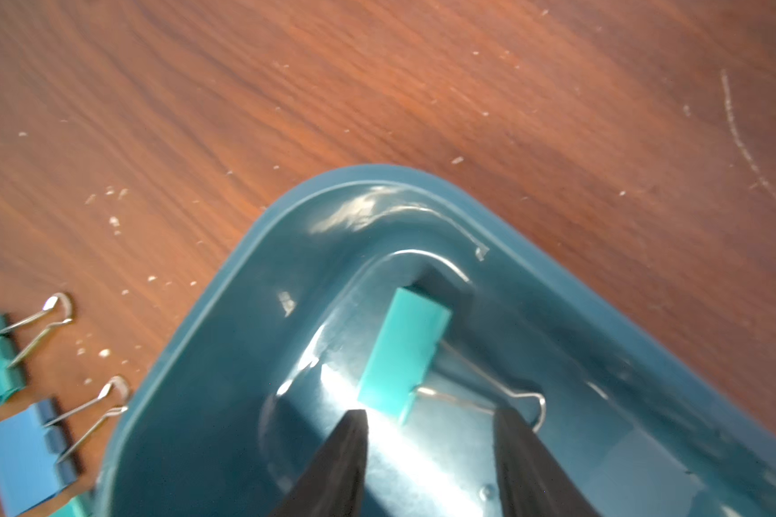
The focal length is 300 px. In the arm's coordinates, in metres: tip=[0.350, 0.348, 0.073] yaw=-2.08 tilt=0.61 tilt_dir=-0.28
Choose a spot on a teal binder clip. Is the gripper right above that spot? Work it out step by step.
Teal binder clip: pixel (78, 503)
Going straight down, the gripper lands at: (438, 385)
Error right in the image ≈ -0.210 m
Error up in the image ≈ -0.074 m
Image right, in the arm's axes = (cos(yaw), sin(yaw)) = (cos(-2.08), sin(-2.08)) = (-0.487, -0.873)
Image up, in the arm's axes = (-sin(yaw), cos(yaw)) = (0.873, -0.487)
Move = error right × image right + error up × image up = -0.210 × (-0.487, -0.873) + (-0.074) × (0.873, -0.487) = (0.038, 0.219) m
New position = tip + move = (0.350, 0.348) + (0.038, 0.219) = (0.388, 0.567) m
Distance to move = √(0.038² + 0.219²) = 0.222 m
Lined up (within 0.02 m)? 0.222 ≥ 0.02, so no
